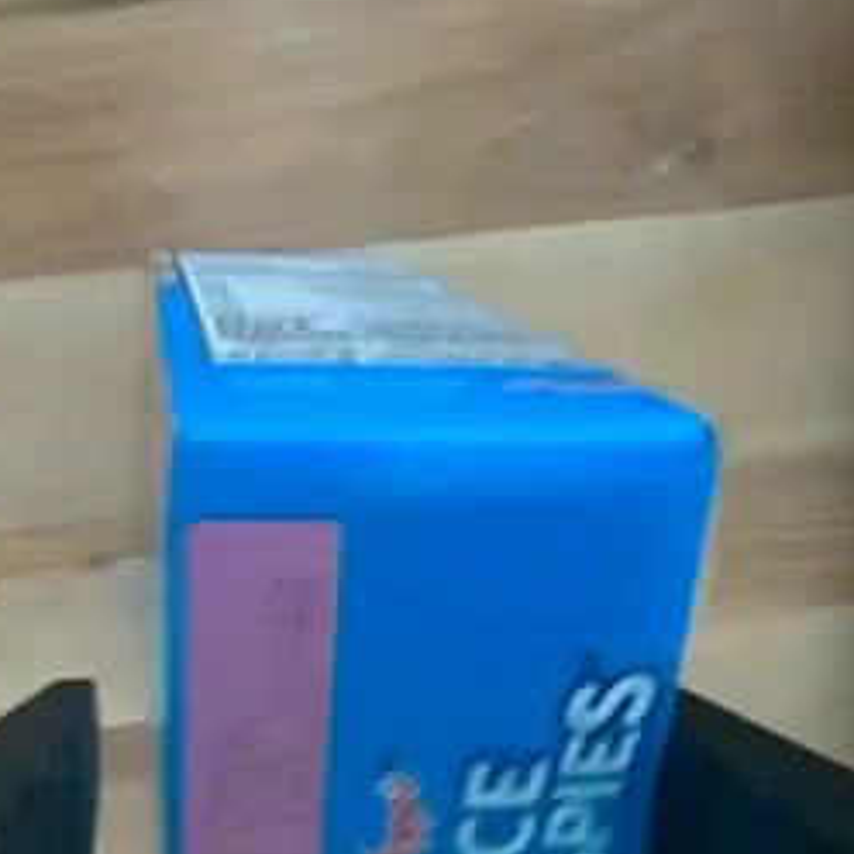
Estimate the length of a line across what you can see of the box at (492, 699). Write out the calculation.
Real size ≈ 4.3 cm
Edge pixels: (163, 699), (673, 699)
Size in pixels = 673 - 163 = 510 px
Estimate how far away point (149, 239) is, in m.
0.193
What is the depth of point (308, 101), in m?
0.189
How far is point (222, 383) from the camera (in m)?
0.094
